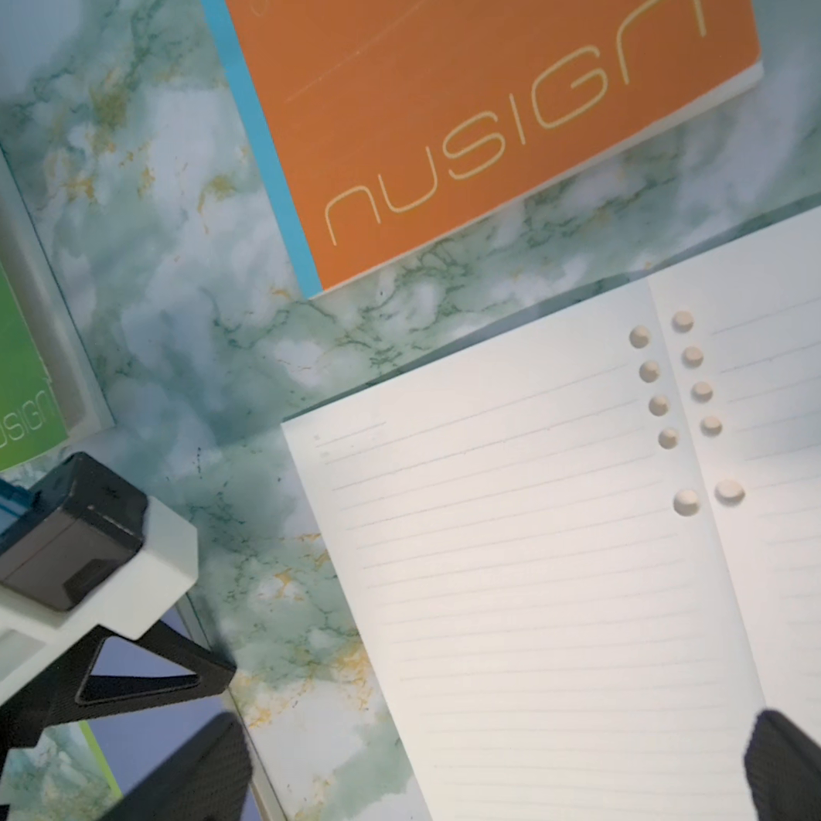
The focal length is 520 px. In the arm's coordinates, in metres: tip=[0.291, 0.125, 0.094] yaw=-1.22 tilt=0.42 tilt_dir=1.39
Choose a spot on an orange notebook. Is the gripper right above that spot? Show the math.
Orange notebook: pixel (420, 106)
Where the gripper would land: (571, 549)
Error right in the image ≈ -0.051 m
Error up in the image ≈ 0.125 m
Image right, in the arm's axes = (cos(yaw), sin(yaw)) = (cos(-1.22), sin(-1.22)) = (0.344, -0.939)
Image up, in the arm's axes = (-sin(yaw), cos(yaw)) = (0.939, 0.344)
Move = error right × image right + error up × image up = -0.051 × (0.344, -0.939) + 0.125 × (0.939, 0.344) = (0.100, 0.091) m
Target = tip + move = (0.291, 0.125) + (0.100, 0.091) = (0.391, 0.216) m
Length of the move = √(0.100² + 0.091²) = 0.135 m
Lined up (within 0.02 m)? 0.135 ≥ 0.02, so no
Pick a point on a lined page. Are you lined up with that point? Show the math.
Lined page: pixel (544, 608)
Where the gripper would land: (571, 549)
Error right in the image ≈ -0.008 m
Error up in the image ≈ -0.023 m
Image right, in the arm's axes = (cos(yaw), sin(yaw)) = (cos(-1.22), sin(-1.22)) = (0.344, -0.939)
Image up, in the arm's axes = (-sin(yaw), cos(yaw)) = (0.939, 0.344)
Move = error right × image right + error up × image up = -0.008 × (0.344, -0.939) + (-0.023) × (0.939, 0.344) = (-0.024, 0.000) m
Target = tip + move = (0.291, 0.125) + (-0.024, 0.000) = (0.267, 0.125) m
Length of the move = √((-0.024)² + 0.000²) = 0.024 m
Lined up (within 0.02 m)? 0.024 ≥ 0.02, so no
